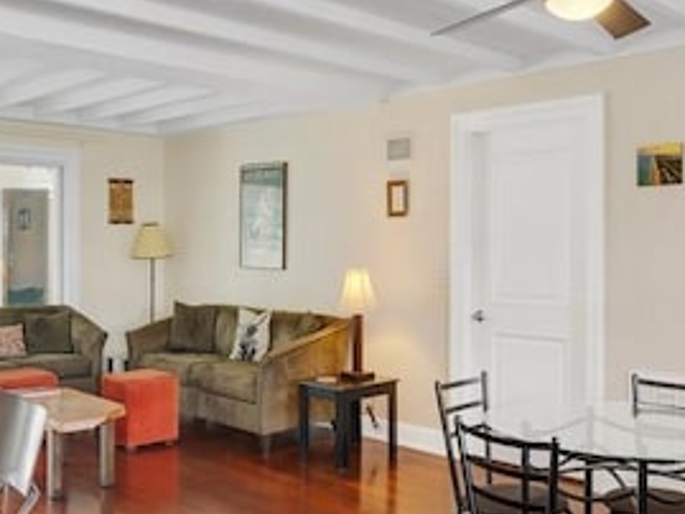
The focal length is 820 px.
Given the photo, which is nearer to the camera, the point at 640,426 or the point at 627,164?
the point at 640,426

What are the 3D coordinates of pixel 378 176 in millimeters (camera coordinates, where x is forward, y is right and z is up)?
(5817, 260, 575)

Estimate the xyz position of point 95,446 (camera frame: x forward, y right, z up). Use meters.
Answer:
(5.70, -1.69, -1.30)

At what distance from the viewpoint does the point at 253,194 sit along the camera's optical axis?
6911 mm

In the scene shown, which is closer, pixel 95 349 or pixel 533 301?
pixel 533 301

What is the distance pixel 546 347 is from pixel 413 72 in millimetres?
1859

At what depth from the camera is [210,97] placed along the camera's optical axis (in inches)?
242

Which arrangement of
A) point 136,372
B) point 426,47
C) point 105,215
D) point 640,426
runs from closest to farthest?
point 640,426 < point 426,47 < point 136,372 < point 105,215

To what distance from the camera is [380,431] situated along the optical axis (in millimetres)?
5808

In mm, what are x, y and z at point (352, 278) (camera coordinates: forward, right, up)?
(5465, 74, -142)

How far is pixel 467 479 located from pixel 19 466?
1369mm

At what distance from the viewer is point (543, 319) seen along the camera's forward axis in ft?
15.9

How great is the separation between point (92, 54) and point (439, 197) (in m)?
2.33

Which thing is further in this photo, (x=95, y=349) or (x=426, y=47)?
(x=95, y=349)

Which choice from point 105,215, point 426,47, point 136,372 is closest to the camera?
point 426,47

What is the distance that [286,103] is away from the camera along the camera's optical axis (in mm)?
6024

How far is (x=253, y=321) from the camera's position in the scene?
6228 mm

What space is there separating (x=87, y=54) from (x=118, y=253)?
364 centimetres

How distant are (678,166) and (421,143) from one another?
1.82 metres

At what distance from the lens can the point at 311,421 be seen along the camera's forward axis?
227 inches

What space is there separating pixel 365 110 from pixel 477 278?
156 centimetres

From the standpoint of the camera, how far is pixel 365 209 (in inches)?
233

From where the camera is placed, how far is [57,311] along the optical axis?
6.89 metres
